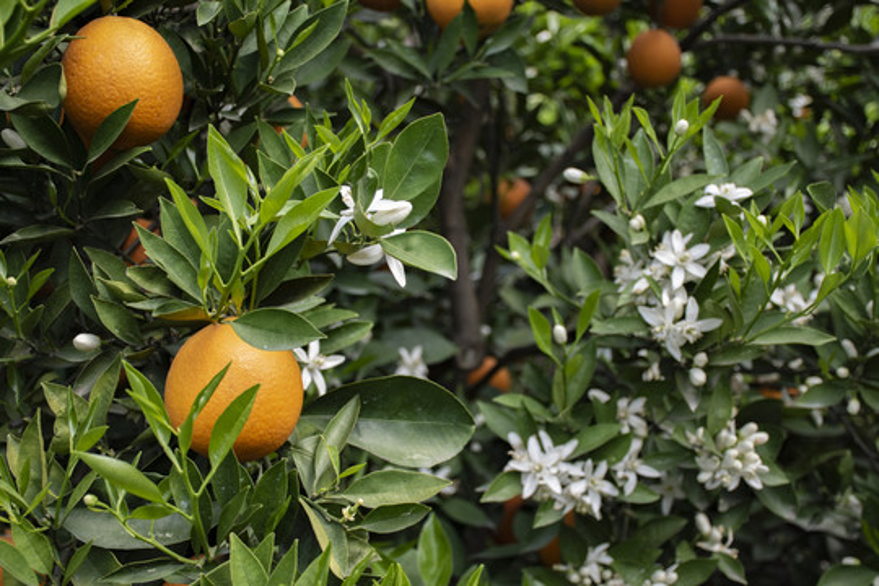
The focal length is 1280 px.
Query: Can I get the width of the green leaf seen at (401, 419)?
A) 0.027 m B) 0.051 m C) 0.097 m
Result: B) 0.051 m
Query: Would the orange seen at (233, 384) make it through a 0.11 m-wide passage?
A) No B) Yes
Result: B) Yes
Query: Estimate the physical length of the green leaf seen at (401, 419) from the picture.
A) 0.096 m B) 0.065 m
Result: A) 0.096 m
Query: Compared to 0.034 m, is the flower cluster seen at (730, 456) wider?
A) Yes B) No
Result: A) Yes
